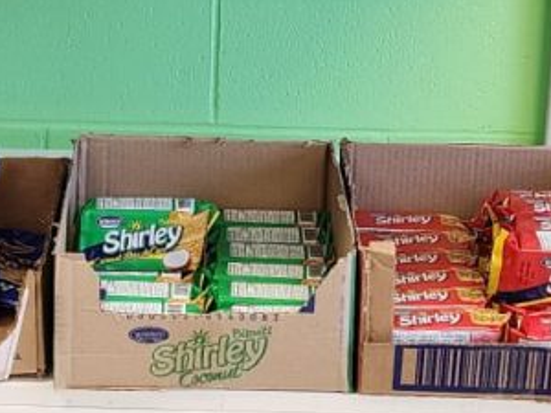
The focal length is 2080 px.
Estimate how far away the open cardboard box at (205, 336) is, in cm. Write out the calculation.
Edges: (52, 267), (355, 267)
Physical size ≈ 32.4 cm
Size in pixels = 355 - 52 = 303 px
Depth = focal length · physical size / size in pixels = 2080 · 32.4 / 303 = 222.4 cm
